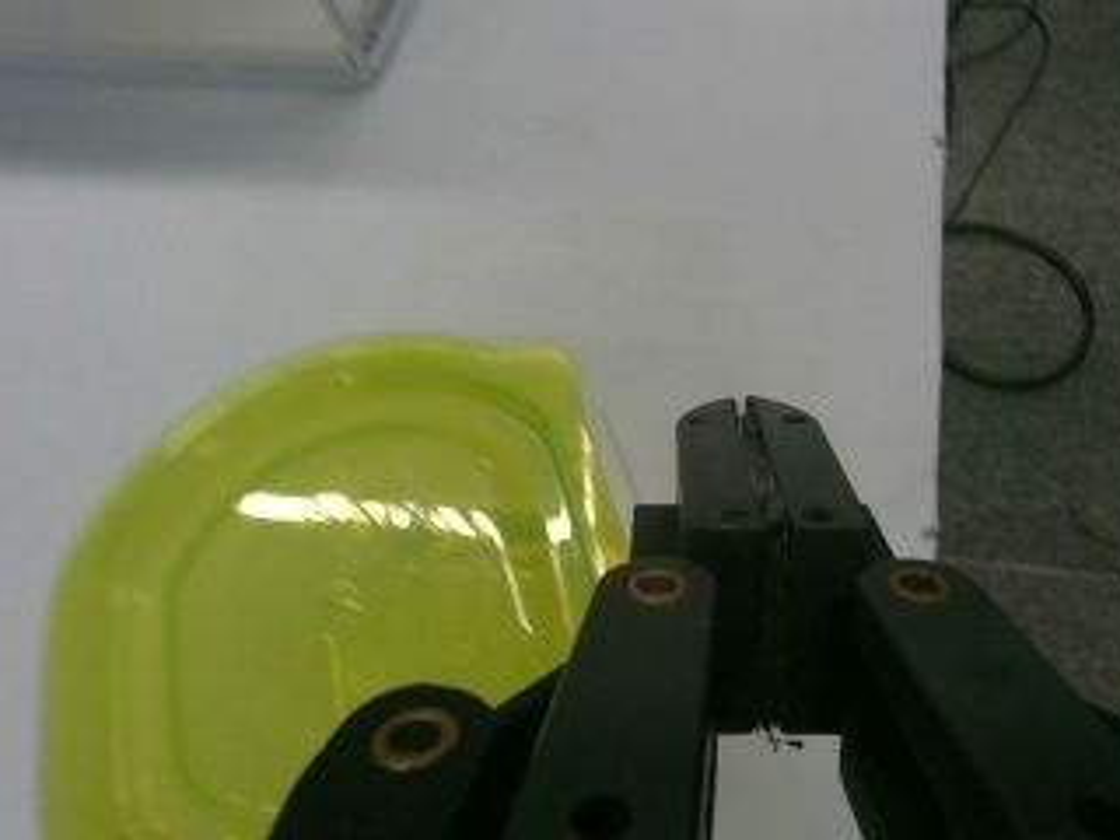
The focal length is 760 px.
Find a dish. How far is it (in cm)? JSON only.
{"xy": [320, 614], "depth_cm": 19.9}
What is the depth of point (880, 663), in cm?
6.6
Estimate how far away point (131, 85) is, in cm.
29.2
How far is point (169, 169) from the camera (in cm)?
27.3
